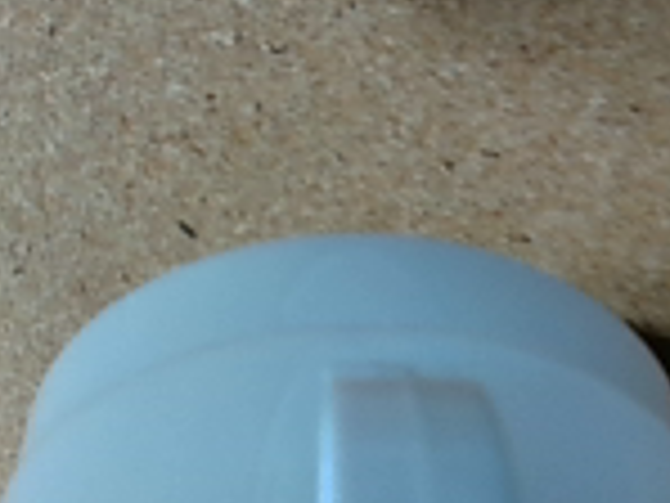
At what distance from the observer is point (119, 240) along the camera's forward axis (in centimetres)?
27.1

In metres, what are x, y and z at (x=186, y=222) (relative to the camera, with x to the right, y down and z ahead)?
(-0.029, -0.006, 0.267)

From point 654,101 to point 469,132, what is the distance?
3.2 centimetres

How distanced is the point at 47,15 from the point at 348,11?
5.3 cm

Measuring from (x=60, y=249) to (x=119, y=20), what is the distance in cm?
5.6

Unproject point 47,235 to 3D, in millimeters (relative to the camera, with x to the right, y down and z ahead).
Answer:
(-57, -3, 270)

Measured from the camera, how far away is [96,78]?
9.66 inches

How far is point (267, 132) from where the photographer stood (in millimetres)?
253

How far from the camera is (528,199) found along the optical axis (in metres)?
0.262

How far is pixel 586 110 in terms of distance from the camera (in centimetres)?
24.8

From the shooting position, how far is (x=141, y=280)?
0.911 feet

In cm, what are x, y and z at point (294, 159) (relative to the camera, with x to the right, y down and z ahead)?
(-0.8, -1.7, 25.7)

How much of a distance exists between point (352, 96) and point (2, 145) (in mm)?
67

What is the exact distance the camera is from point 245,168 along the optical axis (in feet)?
0.847

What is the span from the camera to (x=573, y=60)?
24.1 cm

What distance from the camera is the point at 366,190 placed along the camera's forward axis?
26.1 cm

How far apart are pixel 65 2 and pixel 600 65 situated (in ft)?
0.307
